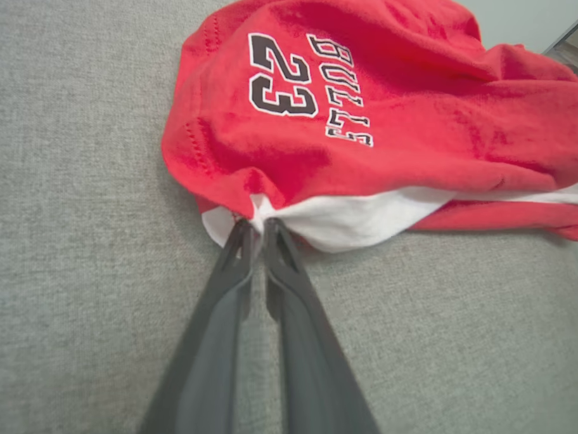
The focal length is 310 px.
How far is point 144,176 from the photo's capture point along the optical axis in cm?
11.2

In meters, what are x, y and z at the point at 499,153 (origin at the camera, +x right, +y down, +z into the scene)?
(0.117, -0.035, 0.186)

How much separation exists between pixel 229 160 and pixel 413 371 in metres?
0.110

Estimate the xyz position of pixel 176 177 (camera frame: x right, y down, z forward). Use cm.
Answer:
(-3.9, -1.4, 10.4)

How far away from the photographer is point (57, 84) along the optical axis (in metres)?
0.114

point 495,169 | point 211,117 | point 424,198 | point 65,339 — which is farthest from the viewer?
point 495,169

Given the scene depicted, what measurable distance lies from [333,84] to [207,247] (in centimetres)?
9.8

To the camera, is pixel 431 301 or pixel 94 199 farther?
pixel 431 301

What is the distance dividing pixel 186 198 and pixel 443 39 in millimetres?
201

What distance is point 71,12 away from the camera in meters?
0.139

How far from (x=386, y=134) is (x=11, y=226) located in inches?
6.45

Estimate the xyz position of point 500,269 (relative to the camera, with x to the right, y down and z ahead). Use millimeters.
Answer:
(116, 29, 185)

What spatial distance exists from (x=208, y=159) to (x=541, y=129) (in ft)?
0.623

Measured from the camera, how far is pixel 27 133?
0.324ft

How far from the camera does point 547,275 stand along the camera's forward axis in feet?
0.677

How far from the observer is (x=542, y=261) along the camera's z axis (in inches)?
8.26

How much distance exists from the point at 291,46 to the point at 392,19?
0.059m

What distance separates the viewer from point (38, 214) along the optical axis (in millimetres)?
89

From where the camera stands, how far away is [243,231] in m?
0.095

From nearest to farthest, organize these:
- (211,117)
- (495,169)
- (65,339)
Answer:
(65,339)
(211,117)
(495,169)

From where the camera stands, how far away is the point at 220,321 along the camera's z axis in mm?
65

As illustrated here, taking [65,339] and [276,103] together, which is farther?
[276,103]

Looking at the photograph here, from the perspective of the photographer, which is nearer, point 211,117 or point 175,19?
point 211,117
